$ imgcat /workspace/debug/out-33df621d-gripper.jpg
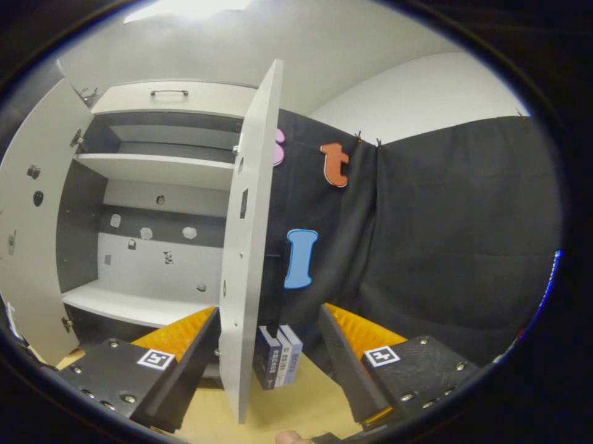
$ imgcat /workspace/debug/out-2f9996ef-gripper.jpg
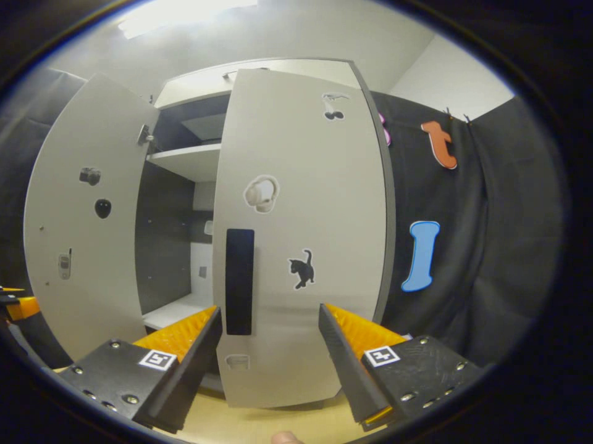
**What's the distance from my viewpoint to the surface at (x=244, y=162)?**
23.8 cm

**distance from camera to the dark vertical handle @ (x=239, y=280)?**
22.5 cm

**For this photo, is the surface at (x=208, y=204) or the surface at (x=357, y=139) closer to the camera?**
the surface at (x=357, y=139)

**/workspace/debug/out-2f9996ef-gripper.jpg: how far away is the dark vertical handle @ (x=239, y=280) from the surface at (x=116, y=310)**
31.0 cm

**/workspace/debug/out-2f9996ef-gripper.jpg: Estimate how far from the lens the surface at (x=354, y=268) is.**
25.5 cm

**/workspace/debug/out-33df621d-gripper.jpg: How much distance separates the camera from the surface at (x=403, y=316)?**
70.6 cm

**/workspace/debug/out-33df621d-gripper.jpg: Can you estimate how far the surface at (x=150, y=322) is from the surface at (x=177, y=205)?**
44.6 cm

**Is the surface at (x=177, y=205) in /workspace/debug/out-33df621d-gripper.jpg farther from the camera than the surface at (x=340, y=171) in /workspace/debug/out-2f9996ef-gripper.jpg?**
yes

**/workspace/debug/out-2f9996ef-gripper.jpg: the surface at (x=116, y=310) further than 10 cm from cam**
yes

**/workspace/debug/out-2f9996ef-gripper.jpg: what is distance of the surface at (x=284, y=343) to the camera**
23.2 cm

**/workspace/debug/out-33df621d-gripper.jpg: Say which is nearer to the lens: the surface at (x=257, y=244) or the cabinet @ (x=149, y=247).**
the surface at (x=257, y=244)

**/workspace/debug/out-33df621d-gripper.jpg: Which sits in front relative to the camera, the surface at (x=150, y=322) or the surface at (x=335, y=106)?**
the surface at (x=150, y=322)

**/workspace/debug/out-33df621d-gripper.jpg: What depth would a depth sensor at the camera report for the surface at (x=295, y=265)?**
88.6 cm

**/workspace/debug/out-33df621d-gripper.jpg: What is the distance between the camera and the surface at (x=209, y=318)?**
11.9 cm

